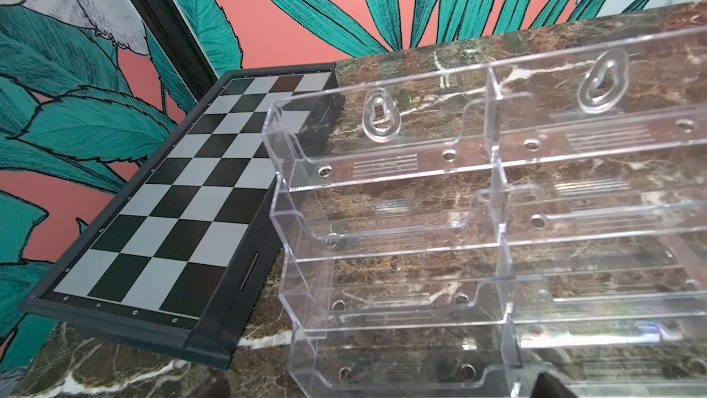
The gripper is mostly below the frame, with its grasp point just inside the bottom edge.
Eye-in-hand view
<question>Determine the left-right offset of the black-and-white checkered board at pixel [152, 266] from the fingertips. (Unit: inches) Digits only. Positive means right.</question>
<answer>-5.2</answer>
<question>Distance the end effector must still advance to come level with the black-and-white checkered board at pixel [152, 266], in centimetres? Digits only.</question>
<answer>8.6</answer>
